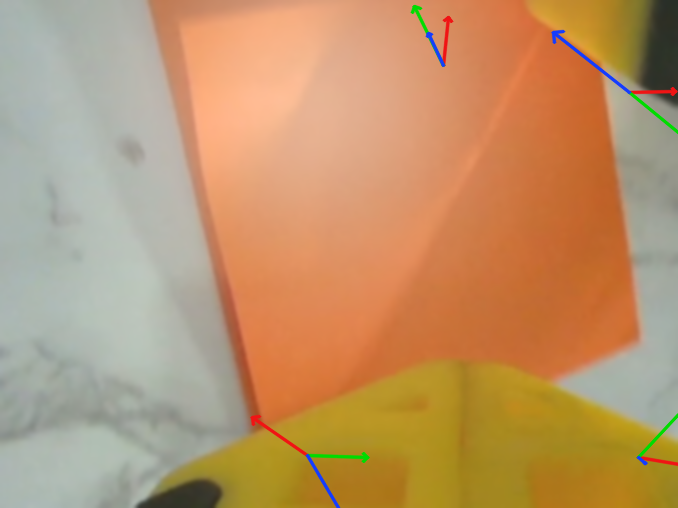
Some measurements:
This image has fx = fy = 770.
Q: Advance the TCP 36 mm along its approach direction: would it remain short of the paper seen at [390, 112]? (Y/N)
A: Y
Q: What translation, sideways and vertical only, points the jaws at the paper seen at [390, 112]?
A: 15 mm to the left and 6 mm up
